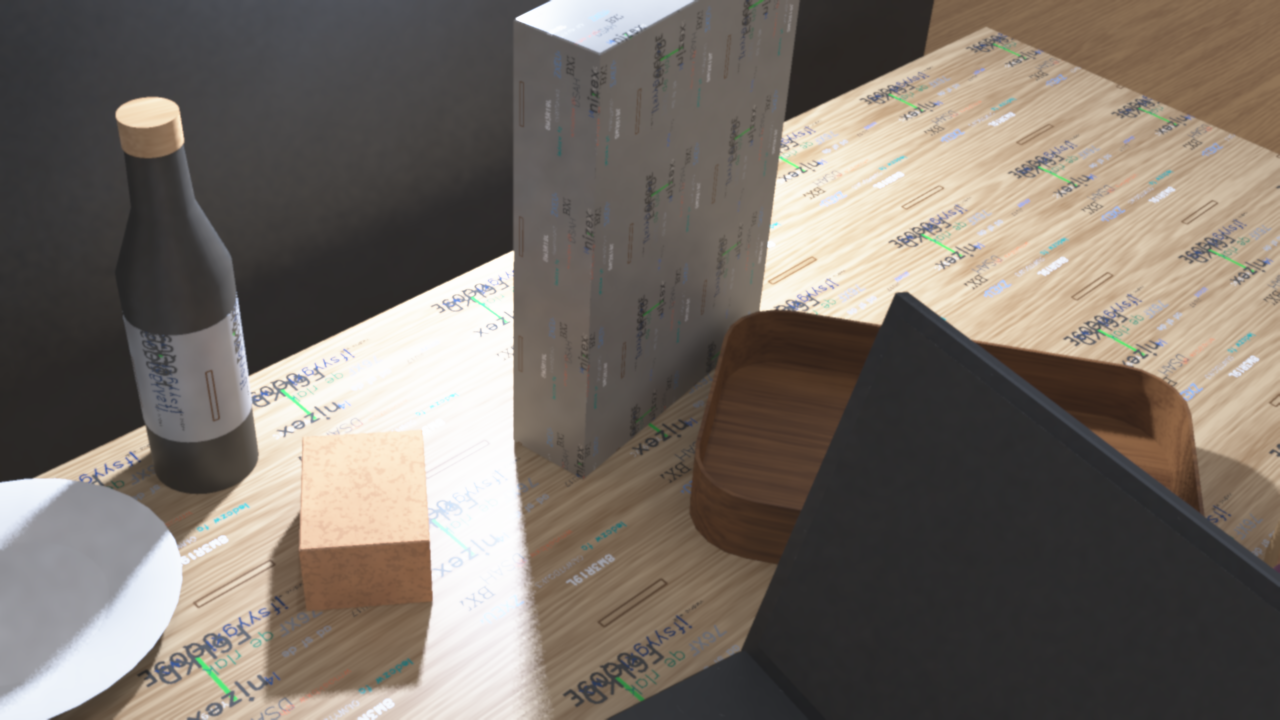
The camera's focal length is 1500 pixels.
Measured from the camera, the bottle @ x=181, y=313 is 78cm away.
Given the box @ x=637, y=206 and the surface at x=815, y=215, the farther one from the lens is the surface at x=815, y=215.
The depth of the surface at x=860, y=689 is 71cm.
The range from the camera to the surface at x=795, y=553 is 74cm.
From the viewpoint of this photo, the surface at x=287, y=2 is 91cm away.
Seen from the camera, the surface at x=581, y=110 lies at a depth of 74cm.
The camera is separated from the surface at x=206, y=473 by 85cm.
The distance from the box @ x=637, y=206 to the bottle @ x=181, y=313 is 25cm.
